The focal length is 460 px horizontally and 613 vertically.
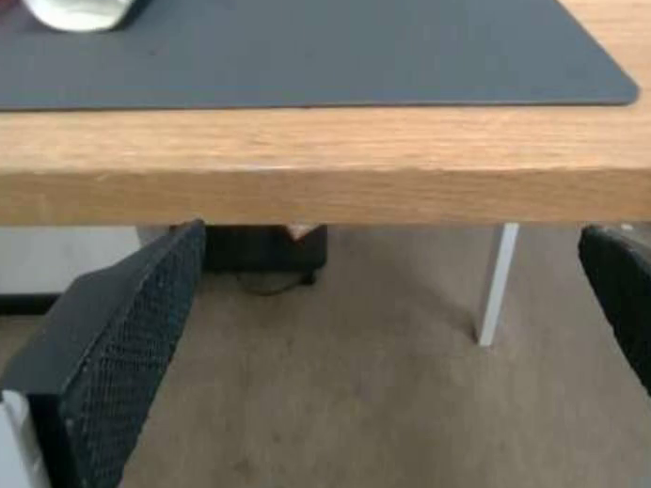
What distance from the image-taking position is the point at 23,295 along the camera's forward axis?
1.139 meters

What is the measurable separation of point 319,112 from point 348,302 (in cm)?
96.7

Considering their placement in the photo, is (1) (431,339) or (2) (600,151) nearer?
(2) (600,151)

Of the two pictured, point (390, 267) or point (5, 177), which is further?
point (390, 267)

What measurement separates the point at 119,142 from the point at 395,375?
0.890m

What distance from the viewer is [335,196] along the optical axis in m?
0.176

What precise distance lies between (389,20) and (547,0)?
0.351 feet

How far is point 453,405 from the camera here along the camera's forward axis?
953 mm

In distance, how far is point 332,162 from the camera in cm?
17.4

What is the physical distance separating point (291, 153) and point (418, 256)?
3.631 feet

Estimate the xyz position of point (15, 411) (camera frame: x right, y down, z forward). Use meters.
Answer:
(-0.042, 0.017, 0.065)

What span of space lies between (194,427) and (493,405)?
24.45 inches

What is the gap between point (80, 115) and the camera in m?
0.208

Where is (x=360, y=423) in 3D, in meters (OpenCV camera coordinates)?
(0.074, 0.276, 0.942)

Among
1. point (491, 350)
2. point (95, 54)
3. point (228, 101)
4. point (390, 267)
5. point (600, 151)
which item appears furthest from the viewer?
point (390, 267)

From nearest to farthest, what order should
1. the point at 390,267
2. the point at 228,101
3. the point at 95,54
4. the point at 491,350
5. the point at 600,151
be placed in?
the point at 600,151 < the point at 228,101 < the point at 95,54 < the point at 491,350 < the point at 390,267

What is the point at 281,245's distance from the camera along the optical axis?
1184 millimetres

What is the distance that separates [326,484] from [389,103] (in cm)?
76.9

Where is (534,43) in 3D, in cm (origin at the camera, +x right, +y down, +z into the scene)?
(11.3, -8.1, 23.4)

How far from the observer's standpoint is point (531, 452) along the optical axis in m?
0.876

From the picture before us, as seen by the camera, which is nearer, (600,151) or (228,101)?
(600,151)

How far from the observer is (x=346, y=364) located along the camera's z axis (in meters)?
1.038

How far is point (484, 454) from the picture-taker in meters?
0.880
